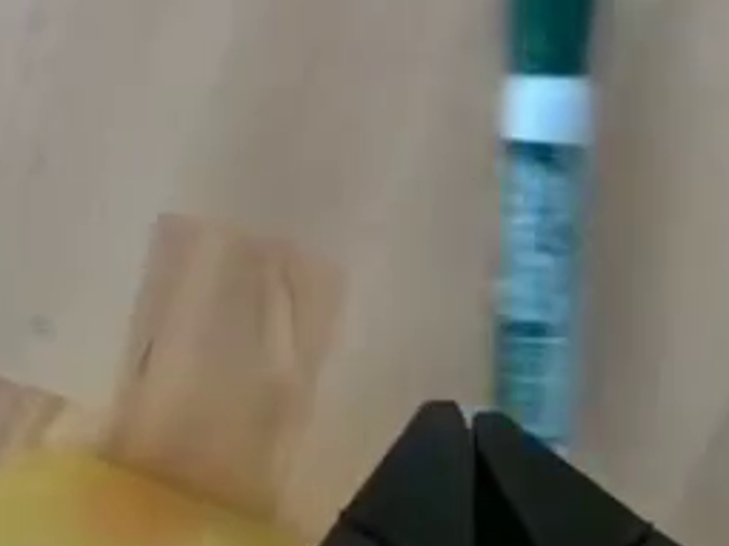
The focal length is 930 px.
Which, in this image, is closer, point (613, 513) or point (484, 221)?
point (613, 513)

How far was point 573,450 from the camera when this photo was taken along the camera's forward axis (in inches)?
8.48

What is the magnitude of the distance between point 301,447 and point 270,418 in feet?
0.033

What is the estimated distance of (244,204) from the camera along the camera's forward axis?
202mm

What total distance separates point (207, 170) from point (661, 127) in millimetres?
98

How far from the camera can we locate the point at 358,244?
0.204 m

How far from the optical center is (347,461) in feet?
0.712

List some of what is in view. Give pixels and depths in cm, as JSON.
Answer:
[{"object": "green marker", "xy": [544, 195], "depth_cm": 18.6}]

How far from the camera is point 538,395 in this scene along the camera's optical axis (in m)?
0.195

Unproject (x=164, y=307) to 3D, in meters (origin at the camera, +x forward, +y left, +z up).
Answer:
(0.208, 0.044, -0.008)

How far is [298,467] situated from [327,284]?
0.045 meters

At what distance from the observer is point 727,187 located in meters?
0.199

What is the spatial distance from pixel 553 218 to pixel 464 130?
28 millimetres

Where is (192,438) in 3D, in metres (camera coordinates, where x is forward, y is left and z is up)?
(0.217, 0.040, -0.039)

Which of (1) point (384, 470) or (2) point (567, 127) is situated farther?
(2) point (567, 127)

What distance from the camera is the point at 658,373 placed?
0.689ft

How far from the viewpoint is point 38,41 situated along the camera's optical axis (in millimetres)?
194
